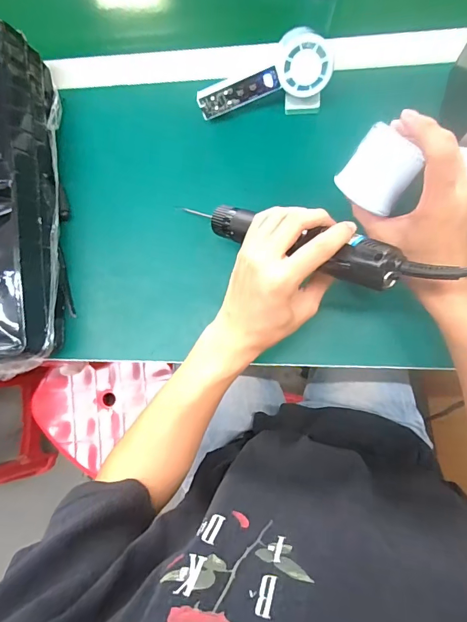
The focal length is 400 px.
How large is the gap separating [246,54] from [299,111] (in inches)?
3.36

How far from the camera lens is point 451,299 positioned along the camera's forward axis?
0.345 meters

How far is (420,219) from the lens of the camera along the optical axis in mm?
321

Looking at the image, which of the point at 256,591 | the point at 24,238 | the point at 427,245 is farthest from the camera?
the point at 24,238

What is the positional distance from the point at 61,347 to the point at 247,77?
0.373 metres

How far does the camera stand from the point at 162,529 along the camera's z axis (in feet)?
1.096

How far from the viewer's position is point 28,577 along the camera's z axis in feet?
0.842

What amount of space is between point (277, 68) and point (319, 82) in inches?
1.87

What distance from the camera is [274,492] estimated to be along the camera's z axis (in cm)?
35.4

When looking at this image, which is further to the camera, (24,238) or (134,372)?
(134,372)

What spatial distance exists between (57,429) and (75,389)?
85 millimetres

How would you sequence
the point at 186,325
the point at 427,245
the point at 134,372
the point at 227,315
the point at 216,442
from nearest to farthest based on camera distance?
the point at 427,245 → the point at 227,315 → the point at 186,325 → the point at 216,442 → the point at 134,372

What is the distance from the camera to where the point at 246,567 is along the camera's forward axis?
252mm

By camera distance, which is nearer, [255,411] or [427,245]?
[427,245]

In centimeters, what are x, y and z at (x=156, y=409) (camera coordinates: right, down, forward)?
(-7.4, 9.5, 38.8)

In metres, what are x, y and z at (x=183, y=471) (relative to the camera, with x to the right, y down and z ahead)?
(-0.052, 0.165, 0.414)

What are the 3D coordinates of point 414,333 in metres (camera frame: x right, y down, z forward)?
(0.199, 0.025, 0.443)

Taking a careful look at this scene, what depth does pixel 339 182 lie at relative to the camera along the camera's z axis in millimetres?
354

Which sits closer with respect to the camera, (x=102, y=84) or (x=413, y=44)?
(x=413, y=44)

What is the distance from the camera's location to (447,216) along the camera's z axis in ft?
1.028

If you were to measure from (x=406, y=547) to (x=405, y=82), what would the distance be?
462 millimetres

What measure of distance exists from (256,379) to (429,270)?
0.352 meters

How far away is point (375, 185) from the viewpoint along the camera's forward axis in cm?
34.4
